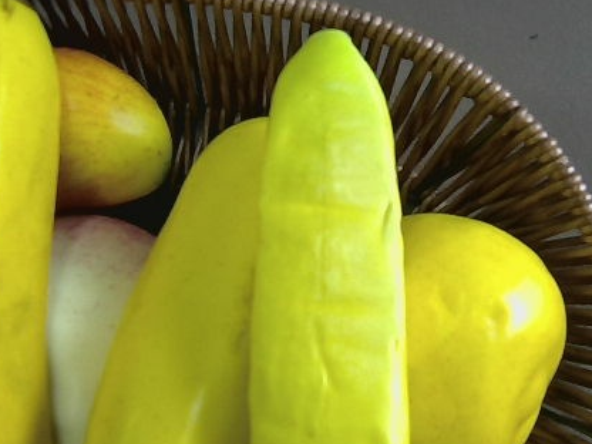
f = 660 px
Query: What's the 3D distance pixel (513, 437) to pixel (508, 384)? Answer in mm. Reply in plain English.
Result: From pixel (513, 437) to pixel (508, 384) it is 19 millimetres.
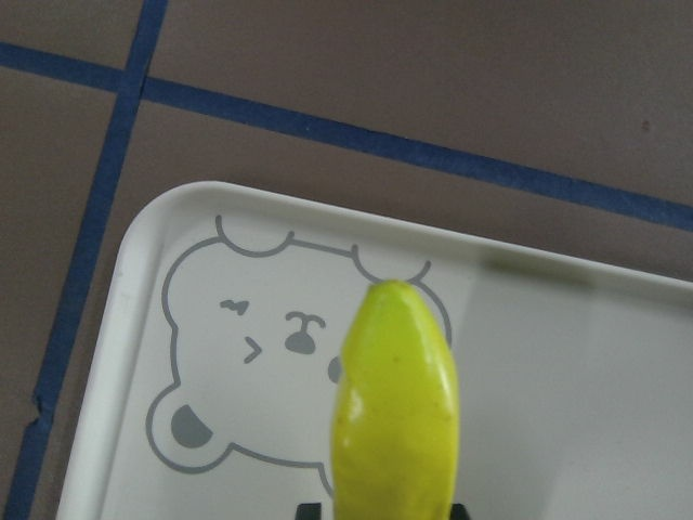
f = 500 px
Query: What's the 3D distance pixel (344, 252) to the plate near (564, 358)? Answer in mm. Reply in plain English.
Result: From pixel (344, 252) to the plate near (564, 358) it is 93 millimetres.
